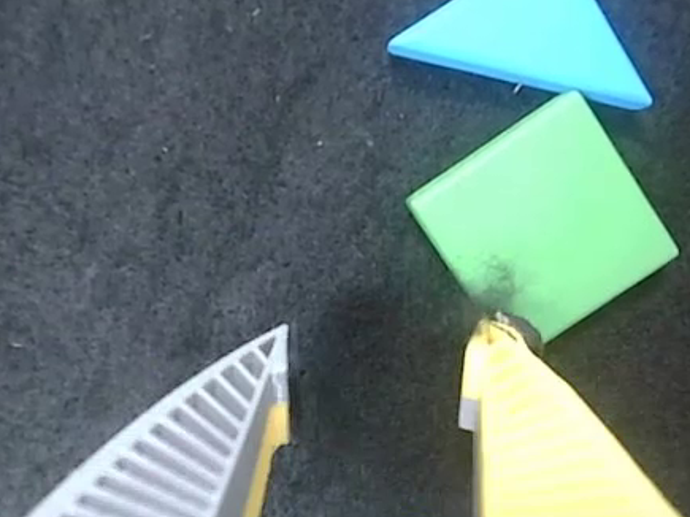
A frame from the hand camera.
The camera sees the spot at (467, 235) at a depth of 13 centimetres.
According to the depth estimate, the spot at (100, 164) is 13 centimetres from the camera.
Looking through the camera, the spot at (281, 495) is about 14 centimetres away.
